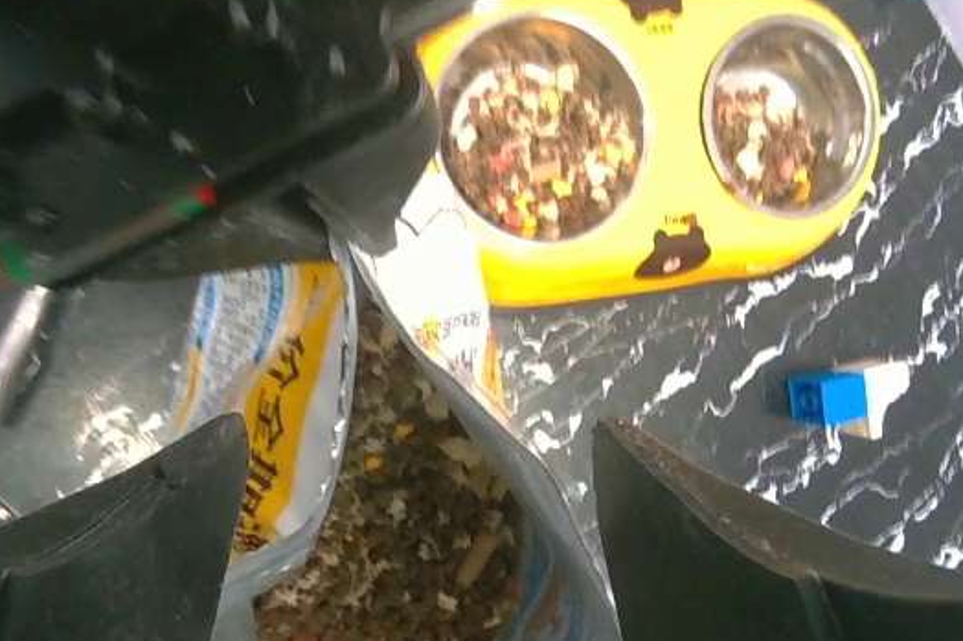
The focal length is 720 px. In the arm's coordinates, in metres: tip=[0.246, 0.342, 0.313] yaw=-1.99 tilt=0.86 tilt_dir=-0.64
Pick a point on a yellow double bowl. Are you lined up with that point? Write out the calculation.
Yellow double bowl: pixel (666, 43)
Spot straight below the gripper: (299, 353)
Error right in the picture ≈ 0.218 m
Error up in the picture ≈ 0.191 m
Picture right, in the arm's axes = (cos(yaw), sin(yaw)) = (cos(-1.99), sin(-1.99)) = (-0.407, -0.913)
Picture up, in the arm's axes = (-sin(yaw), cos(yaw)) = (0.913, -0.407)
Move = error right · picture right + error up · picture up = 0.218 · (-0.407, -0.913) + 0.191 · (0.913, -0.407) = (0.086, -0.277) m
Target = tip + move = (0.246, 0.342) + (0.086, -0.277) = (0.332, 0.065) m
Length of the move = √(0.086² + (-0.277)²) = 0.290 m
Lined up (within 0.02 m)? 0.290 ≥ 0.02, so no
